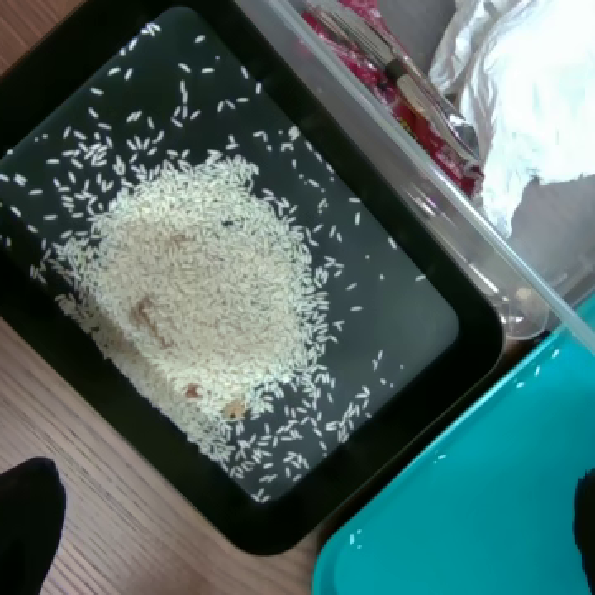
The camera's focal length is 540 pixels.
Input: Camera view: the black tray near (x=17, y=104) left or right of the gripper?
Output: left
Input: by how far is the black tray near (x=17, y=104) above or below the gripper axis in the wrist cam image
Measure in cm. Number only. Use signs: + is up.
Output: +4
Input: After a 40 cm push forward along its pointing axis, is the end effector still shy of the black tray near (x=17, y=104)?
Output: No
